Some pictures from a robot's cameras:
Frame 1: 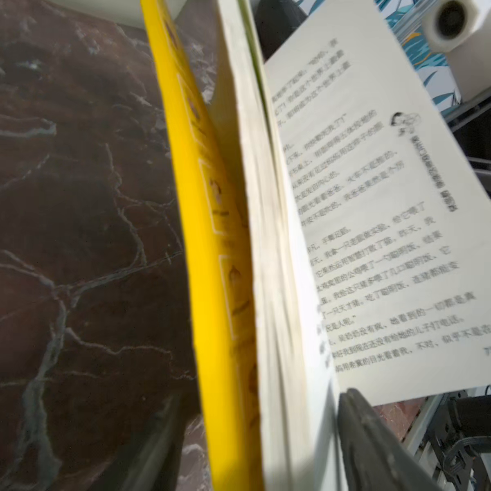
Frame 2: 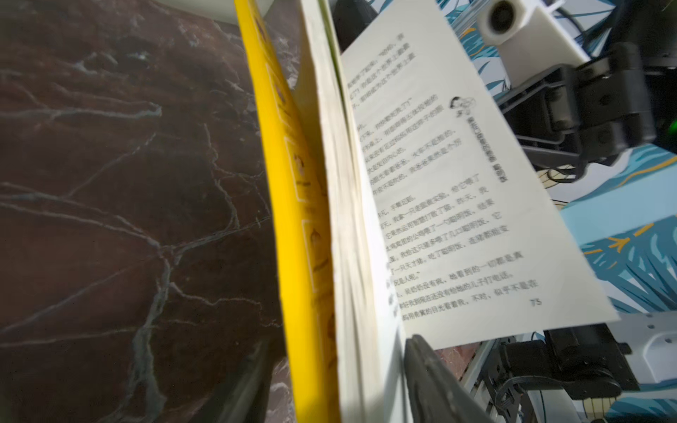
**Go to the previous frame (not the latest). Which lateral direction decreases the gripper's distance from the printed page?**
Right

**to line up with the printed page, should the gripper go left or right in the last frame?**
Right

